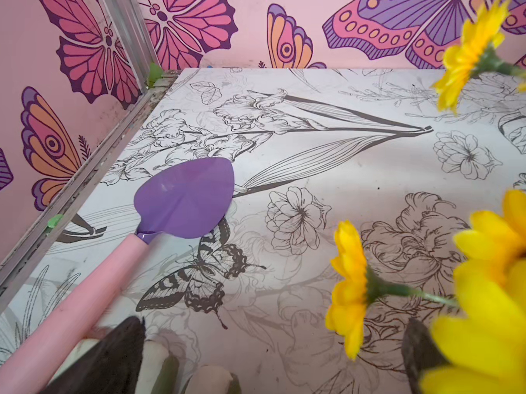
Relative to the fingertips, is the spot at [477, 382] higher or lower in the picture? lower
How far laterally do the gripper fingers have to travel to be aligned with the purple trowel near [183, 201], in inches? left 3.1 in
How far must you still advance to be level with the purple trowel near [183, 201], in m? 0.136 m
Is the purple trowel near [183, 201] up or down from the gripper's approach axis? down
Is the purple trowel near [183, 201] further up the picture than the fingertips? yes
